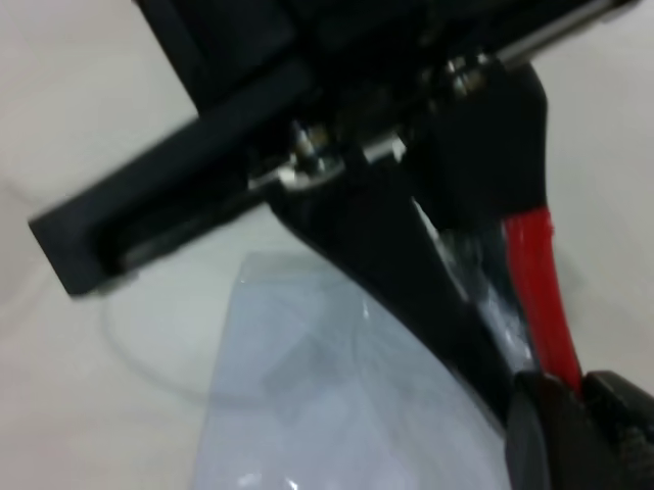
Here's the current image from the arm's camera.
What depth would a depth sensor at the camera report for pixel (605, 42)? Estimated at 0.35 meters.
Could you check if pixel (324, 475) is closer to the camera than 0.19 meters? (yes/no) no
What depth would a depth sensor at the camera report for pixel (270, 381)? That's 0.30 meters.
Range to pixel (561, 270)? I'd say 0.30 meters.
Q: distance between pixel (197, 294) and pixel (270, 381)? They're about 0.06 meters apart.
What distance separates pixel (197, 294) from the camera? Maybe 0.33 meters.
What is the depth value of pixel (623, 164)? I'd estimate 0.32 meters.
